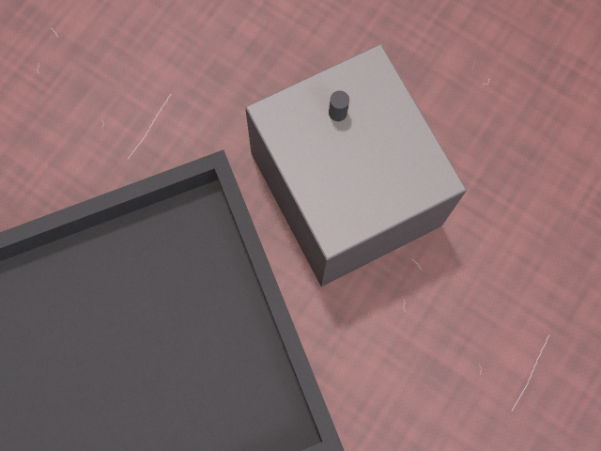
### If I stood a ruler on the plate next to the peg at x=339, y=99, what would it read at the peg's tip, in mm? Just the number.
12

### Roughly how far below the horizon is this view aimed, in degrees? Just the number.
75

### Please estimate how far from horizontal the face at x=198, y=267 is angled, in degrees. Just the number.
0

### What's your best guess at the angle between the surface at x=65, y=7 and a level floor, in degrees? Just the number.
0

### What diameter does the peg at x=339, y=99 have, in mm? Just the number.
7

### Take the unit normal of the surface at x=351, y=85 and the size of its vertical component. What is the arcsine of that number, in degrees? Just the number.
90

